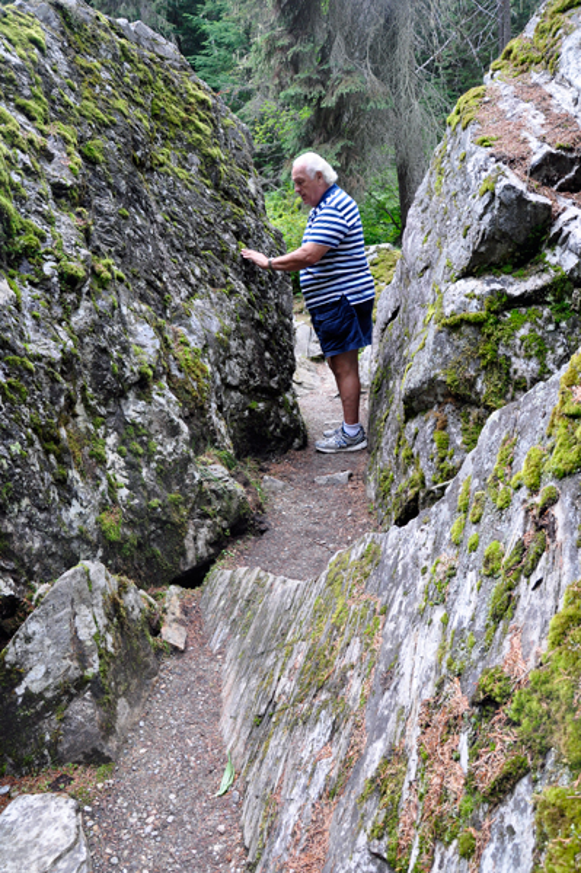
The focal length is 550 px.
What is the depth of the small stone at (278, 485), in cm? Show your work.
Endpoints: (262, 481), (292, 489)
Physical size ≈ 39.0 cm
Size in pixels = sqrt((292 - 262)^2 + (489 - 481)^2) = 31 px
Depth = focal length * physical size / size in pixels = 550 * 39.0 / 31 = 691.9 cm
